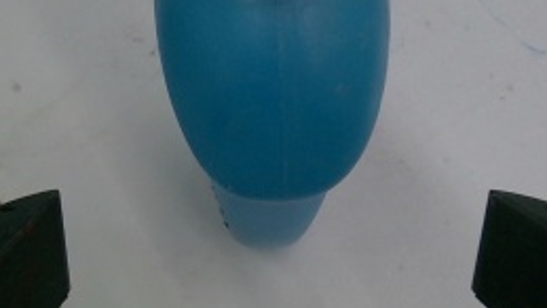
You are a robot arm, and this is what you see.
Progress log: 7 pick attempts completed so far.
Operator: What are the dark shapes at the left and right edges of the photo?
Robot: The gripper's fingers
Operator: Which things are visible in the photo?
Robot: A blue rounded object, two dark gripper fingers and a pale surface
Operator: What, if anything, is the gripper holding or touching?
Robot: It does not appear to be holding anything
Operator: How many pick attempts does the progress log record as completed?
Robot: 7 pick attempts
Operator: Would the point at <334, 64> be farther from the viewpoint than the point at <469, 249>?
Robot: No
Operator: Can you tell me whether the point at <497, 123> or the point at <271, 79> is closer to the camera?
Robot: The point at <271, 79>
